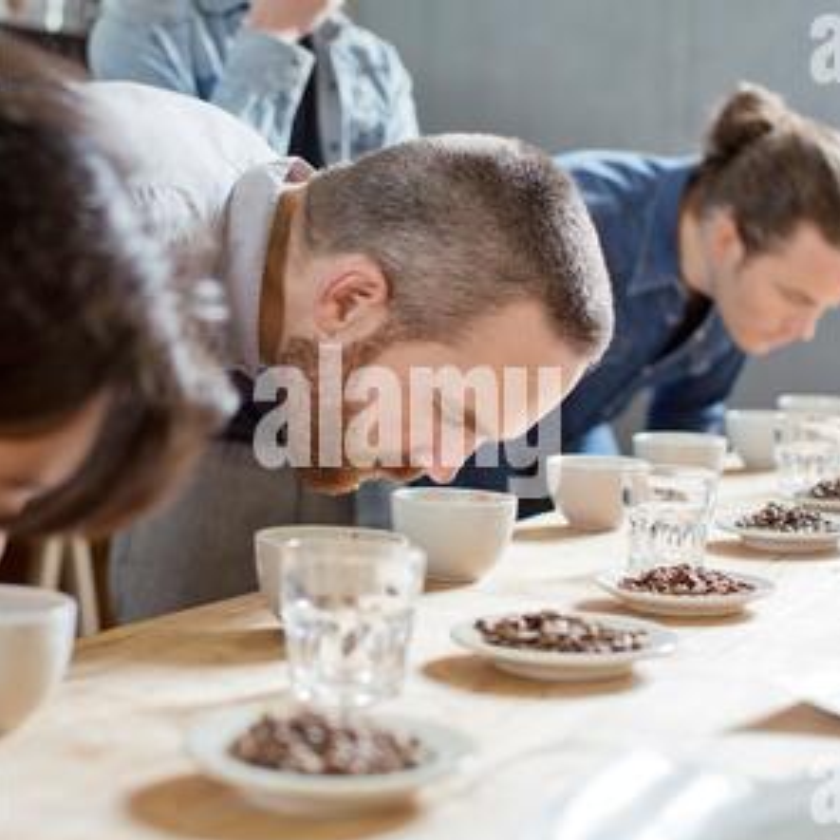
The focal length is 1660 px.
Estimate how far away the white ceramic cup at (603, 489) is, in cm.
166.9
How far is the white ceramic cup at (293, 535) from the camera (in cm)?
124.0
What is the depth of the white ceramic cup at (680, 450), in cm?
202.1
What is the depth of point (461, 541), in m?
1.360
